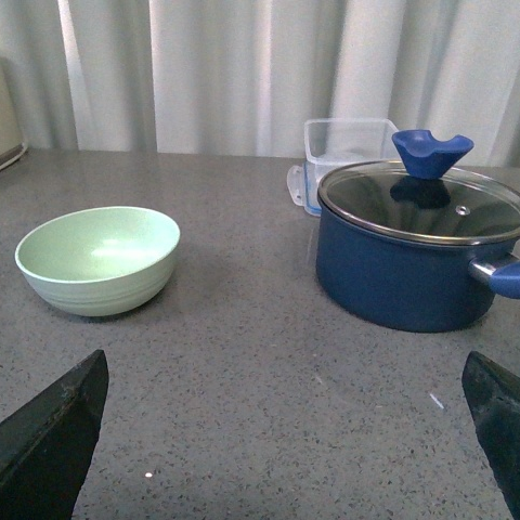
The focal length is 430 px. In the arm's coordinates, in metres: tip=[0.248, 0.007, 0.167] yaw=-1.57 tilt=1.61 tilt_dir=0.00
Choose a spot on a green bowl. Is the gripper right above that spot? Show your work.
Green bowl: pixel (101, 260)
Spot straight below the gripper: below the image
Error right in the image ~ -0.150 m
Error up in the image ~ 0.299 m
Image right, in the arm's axes = (cos(yaw), sin(yaw)) = (cos(-1.57), sin(-1.57)) = (0.001, -1.000)
Image up, in the arm's axes = (-sin(yaw), cos(yaw)) = (1.000, 0.001)
Move = error right * image right + error up * image up = -0.150 * (0.001, -1.000) + 0.299 * (1.000, 0.001) = (0.299, 0.150) m
Target = tip + move = (0.248, 0.007) + (0.299, 0.150) = (0.547, 0.157) m
Length of the move = sqrt(0.299**2 + 0.150**2) = 0.335 m
Lined up (within 0.02 m)? 0.335 >= 0.02, so no
